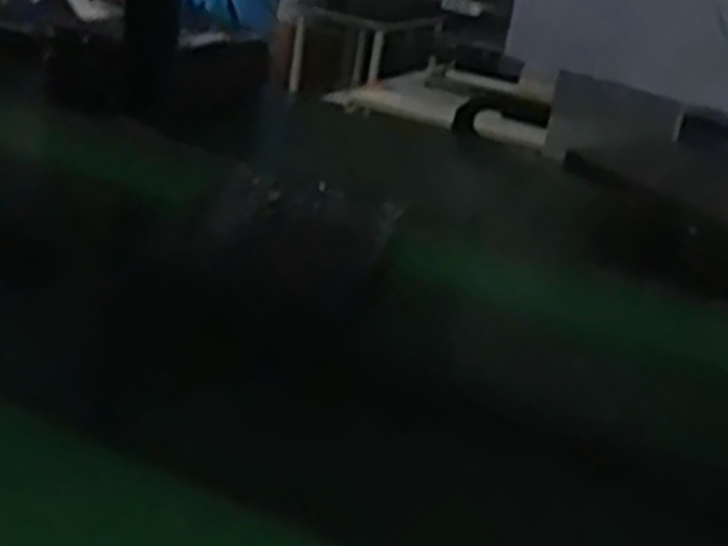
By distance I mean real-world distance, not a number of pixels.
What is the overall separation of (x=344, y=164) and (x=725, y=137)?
1.620 ft

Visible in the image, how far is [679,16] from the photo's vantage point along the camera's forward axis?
125.6 cm

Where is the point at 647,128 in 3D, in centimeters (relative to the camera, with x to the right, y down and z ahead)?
(32.8, -16.8, 127.8)

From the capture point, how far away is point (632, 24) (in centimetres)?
128.4

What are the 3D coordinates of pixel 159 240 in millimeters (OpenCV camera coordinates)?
(-164, -26, 886)

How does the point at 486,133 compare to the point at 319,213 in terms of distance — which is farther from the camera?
the point at 486,133

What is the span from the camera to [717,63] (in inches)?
49.49

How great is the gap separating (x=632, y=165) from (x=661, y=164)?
6.9 centimetres

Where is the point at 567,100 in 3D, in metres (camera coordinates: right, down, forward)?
(0.247, -0.210, 1.342)

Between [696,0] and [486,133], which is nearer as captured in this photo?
[696,0]

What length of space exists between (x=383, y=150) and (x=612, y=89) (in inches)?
13.09

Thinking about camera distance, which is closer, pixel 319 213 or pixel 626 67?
pixel 319 213

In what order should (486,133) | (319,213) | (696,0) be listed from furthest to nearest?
(486,133), (696,0), (319,213)

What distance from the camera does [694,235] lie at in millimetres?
963

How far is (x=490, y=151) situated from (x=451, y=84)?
331 millimetres

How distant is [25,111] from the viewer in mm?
1224

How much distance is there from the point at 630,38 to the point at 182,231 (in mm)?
658

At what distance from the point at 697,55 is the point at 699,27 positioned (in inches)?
1.26

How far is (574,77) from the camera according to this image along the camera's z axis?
1.34 metres

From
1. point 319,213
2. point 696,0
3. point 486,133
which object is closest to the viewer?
point 319,213

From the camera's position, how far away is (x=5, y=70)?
124.0 cm

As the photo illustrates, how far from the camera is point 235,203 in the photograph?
3.001 ft

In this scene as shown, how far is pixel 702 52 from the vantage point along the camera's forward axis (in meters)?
1.26
